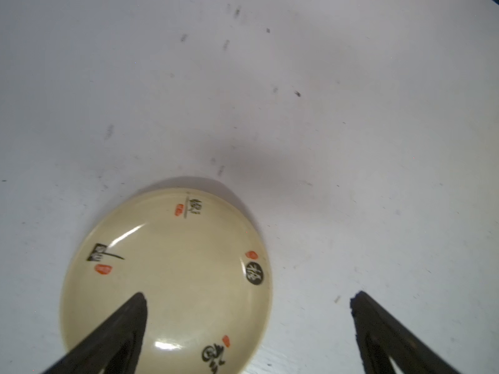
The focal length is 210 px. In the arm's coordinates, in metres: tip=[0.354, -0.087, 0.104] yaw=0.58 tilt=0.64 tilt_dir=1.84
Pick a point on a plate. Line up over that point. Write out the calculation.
Plate: pixel (176, 247)
Going straight down, the gripper lands at: (225, 258)
Error right in the picture ≈ -0.042 m
Error up in the picture ≈ 0.011 m
Picture right, in the arm's axes = (cos(yaw), sin(yaw)) = (cos(0.58), sin(0.58)) = (0.836, 0.548)
Picture up, in the arm's axes = (-sin(yaw), cos(yaw)) = (-0.548, 0.836)
Move = error right × picture right + error up × picture up = -0.042 × (0.836, 0.548) + 0.011 × (-0.548, 0.836) = (-0.041, -0.014) m
Goal = tip + move = (0.354, -0.087) + (-0.041, -0.014) = (0.313, -0.101) m
Distance to move = √((-0.041)² + (-0.014)²) = 0.043 m
Already lined up (within 0.02 m)? 0.043 ≥ 0.02, so no
